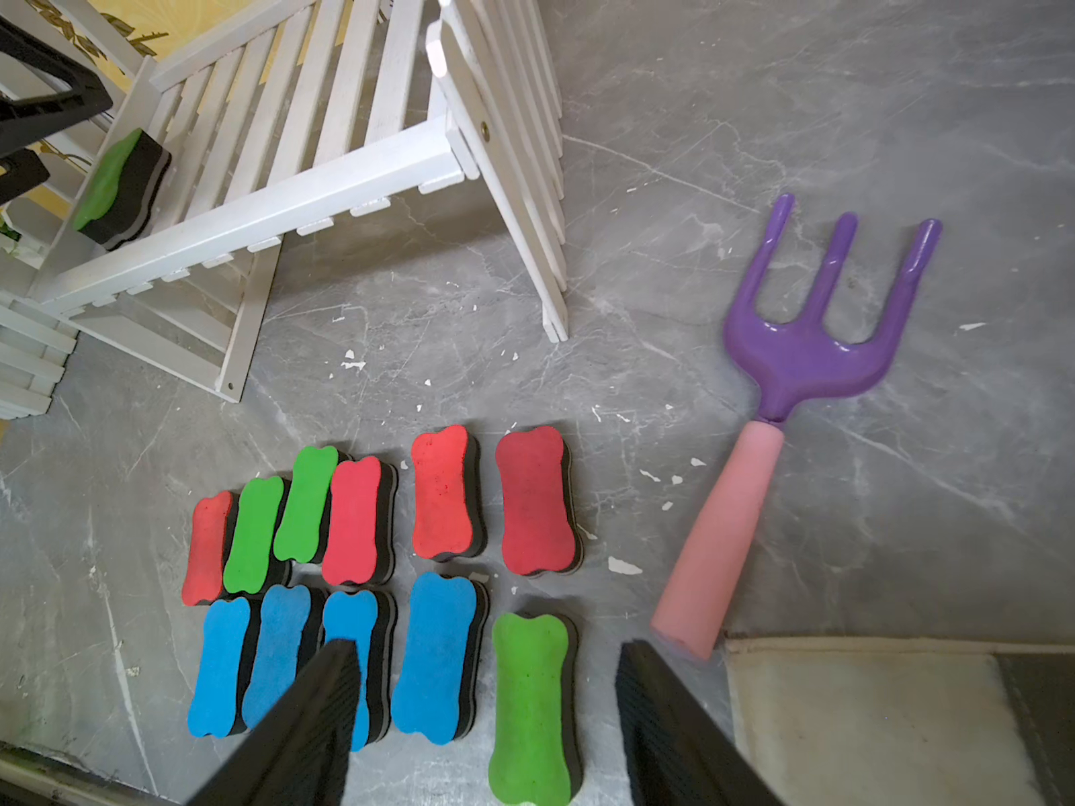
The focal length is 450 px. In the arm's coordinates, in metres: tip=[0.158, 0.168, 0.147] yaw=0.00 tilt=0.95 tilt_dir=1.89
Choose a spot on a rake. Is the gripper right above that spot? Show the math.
Rake: pixel (797, 363)
Spot straight below the gripper: (601, 642)
Error right in the image ~ 0.106 m
Error up in the image ~ 0.116 m
Image right, in the arm's axes = (cos(yaw), sin(yaw)) = (cos(0.00), sin(0.00)) = (1.000, 0.000)
Image up, in the arm's axes = (-sin(yaw), cos(yaw)) = (0.000, 1.000)
Move = error right * image right + error up * image up = 0.106 * (1.000, 0.000) + 0.116 * (0.000, 1.000) = (0.106, 0.116) m
New position = tip + move = (0.158, 0.168) + (0.106, 0.116) = (0.264, 0.284) m
Distance to move = sqrt(0.106**2 + 0.116**2) = 0.157 m
Lined up (within 0.02 m)? 0.157 >= 0.02, so no
